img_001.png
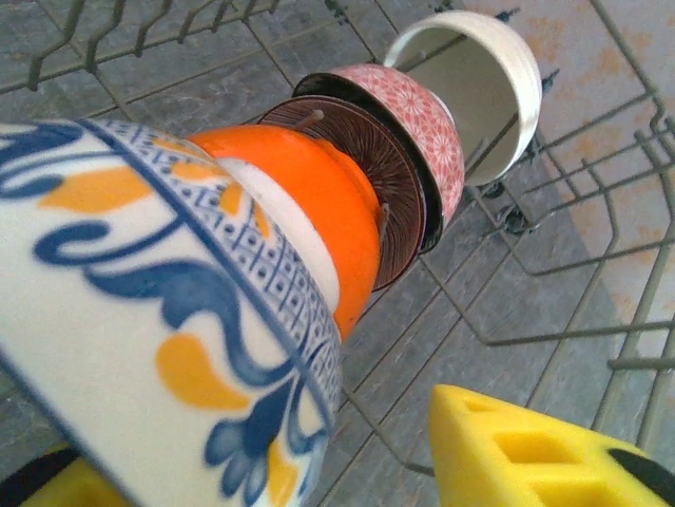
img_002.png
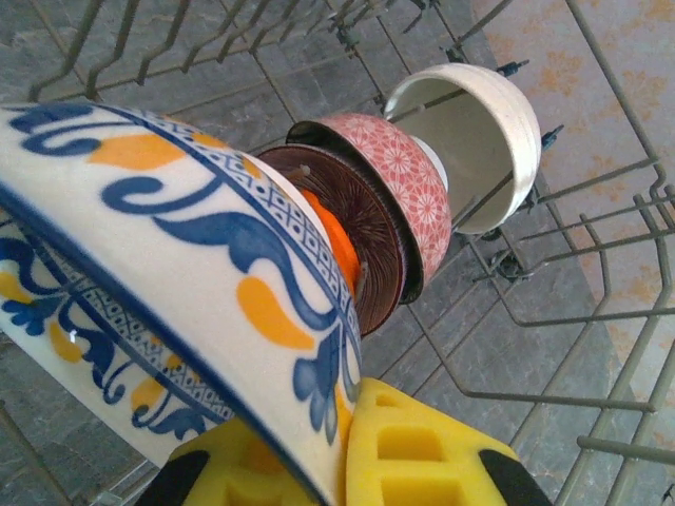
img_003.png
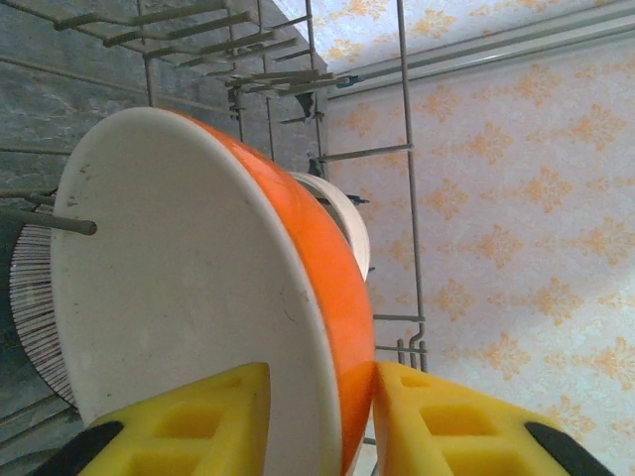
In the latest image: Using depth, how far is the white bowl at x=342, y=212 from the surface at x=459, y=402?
roughly 189 millimeters
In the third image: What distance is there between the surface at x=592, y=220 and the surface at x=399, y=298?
263 millimeters or so.
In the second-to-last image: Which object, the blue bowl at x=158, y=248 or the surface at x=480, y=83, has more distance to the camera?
The surface at x=480, y=83 lies farther out.
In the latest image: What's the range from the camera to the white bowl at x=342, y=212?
Around 254 millimeters.
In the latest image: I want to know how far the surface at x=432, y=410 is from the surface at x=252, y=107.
380 millimeters
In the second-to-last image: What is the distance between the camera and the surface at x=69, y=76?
Approximately 255 millimeters.
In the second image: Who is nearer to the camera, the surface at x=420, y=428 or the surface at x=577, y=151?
The surface at x=420, y=428 sits closer.
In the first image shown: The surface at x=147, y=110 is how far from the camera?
The surface at x=147, y=110 sits about 267 millimeters away.
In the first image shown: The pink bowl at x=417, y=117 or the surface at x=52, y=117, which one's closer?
The pink bowl at x=417, y=117 is in front.
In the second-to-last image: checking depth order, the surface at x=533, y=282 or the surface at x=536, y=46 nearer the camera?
The surface at x=533, y=282.
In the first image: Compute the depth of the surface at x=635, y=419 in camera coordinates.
It's roughly 424 millimeters from the lens.
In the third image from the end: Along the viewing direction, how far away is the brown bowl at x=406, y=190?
Close to 193 millimeters.
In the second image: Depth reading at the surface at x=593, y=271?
Roughly 532 millimeters.
